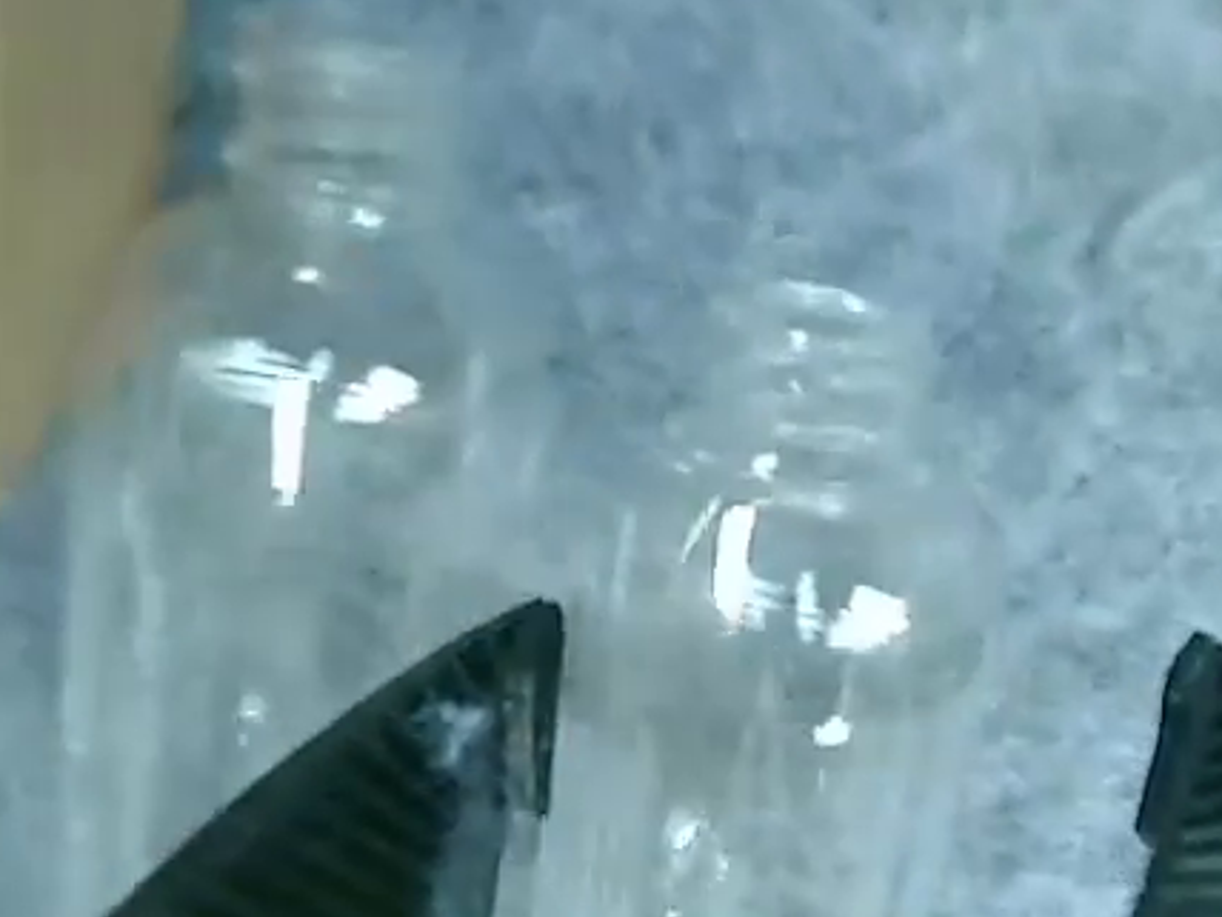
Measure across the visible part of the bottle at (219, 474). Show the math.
Actual span ≈ 3.8 cm
Opposite edges: (76, 440), (423, 524)
Span in pixels = sqrt((423 - 76)^2 + (524 - 440)^2) = 357 px
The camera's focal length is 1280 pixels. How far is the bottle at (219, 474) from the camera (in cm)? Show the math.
Distance = focal length * actual span / span in pixels = 1280 * 3.8 / 357 = 13.6 cm
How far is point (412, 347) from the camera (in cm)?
13.4
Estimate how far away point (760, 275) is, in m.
0.13
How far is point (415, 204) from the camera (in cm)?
12.8
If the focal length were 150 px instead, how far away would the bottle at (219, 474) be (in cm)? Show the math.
Distance = focal length * actual span / span in pixels = 150 * 3.8 / 357 = 1.6 cm
